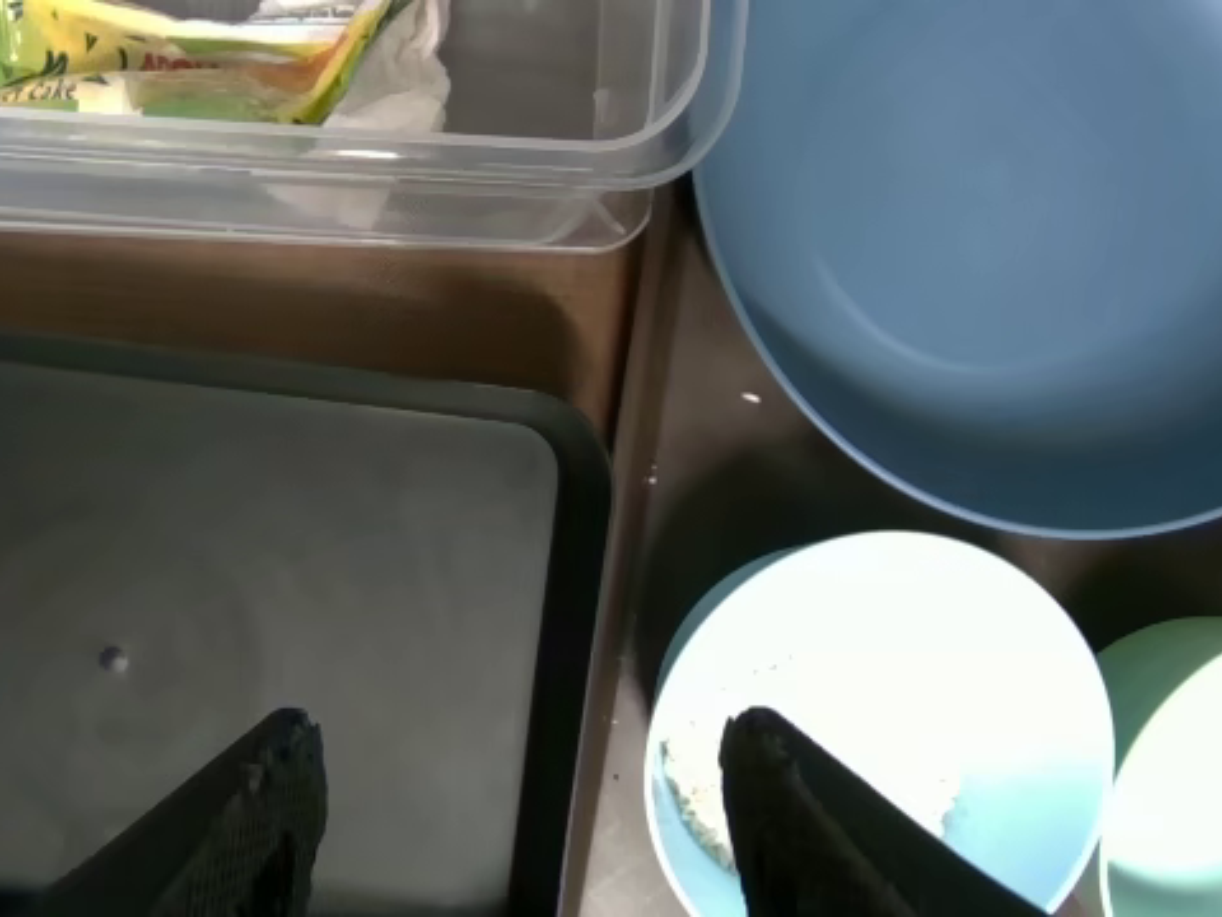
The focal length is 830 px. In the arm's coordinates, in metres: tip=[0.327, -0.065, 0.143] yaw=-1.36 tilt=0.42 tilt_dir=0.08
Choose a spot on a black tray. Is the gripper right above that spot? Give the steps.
Black tray: at (327, 543)
Spot straight below the gripper: (484, 554)
Offset right in the picture ≈ -0.045 m
Offset up in the picture ≈ 0.003 m
Picture right, in the arm's axes = (cos(yaw), sin(yaw)) = (cos(-1.36), sin(-1.36)) = (0.209, -0.978)
Picture up, in the arm's axes = (-sin(yaw), cos(yaw)) = (0.978, 0.209)
Move = offset right × picture right + offset up × picture up = -0.045 × (0.209, -0.978) + 0.003 × (0.978, 0.209) = (-0.006, 0.045) m
New position = tip + move = (0.327, -0.065) + (-0.006, 0.045) = (0.321, -0.020) m
Length of the move = √((-0.006)² + 0.045²) = 0.045 m
Lined up (within 0.02 m)? 0.045 ≥ 0.02, so no
